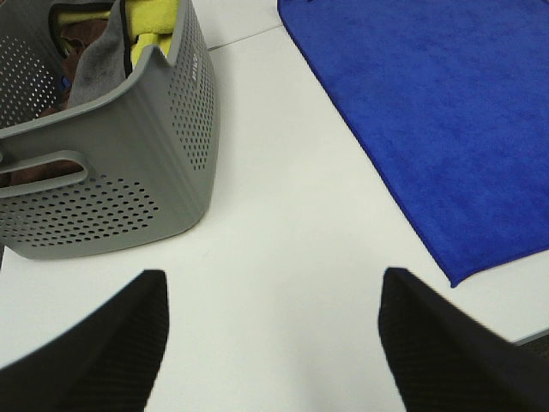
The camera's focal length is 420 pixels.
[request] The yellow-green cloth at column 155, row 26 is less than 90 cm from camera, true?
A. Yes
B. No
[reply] A.
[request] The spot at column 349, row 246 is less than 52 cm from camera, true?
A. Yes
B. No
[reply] A.
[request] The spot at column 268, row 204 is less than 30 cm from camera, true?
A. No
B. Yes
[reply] A.
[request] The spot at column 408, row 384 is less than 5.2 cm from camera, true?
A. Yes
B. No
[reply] B.
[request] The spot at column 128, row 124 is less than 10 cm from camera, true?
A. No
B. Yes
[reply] A.
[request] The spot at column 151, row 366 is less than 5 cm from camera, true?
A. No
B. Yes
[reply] A.
